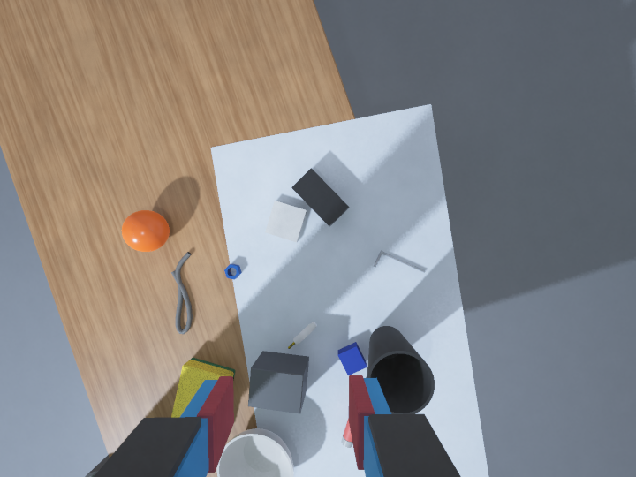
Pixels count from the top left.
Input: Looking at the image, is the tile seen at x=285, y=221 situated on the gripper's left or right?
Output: For the tile seen at x=285, y=221, it's left.
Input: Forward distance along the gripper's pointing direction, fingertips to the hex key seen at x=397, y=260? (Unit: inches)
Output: The hex key seen at x=397, y=260: 10.4 in.
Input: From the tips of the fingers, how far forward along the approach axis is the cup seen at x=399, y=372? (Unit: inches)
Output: 8.8 in from the fingertips.
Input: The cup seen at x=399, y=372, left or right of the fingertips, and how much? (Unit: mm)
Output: Roughly 118 mm to the right for the cup seen at x=399, y=372.
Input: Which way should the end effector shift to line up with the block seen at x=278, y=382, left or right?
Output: Confirmed: left.
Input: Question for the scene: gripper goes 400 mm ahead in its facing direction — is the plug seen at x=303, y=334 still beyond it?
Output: No
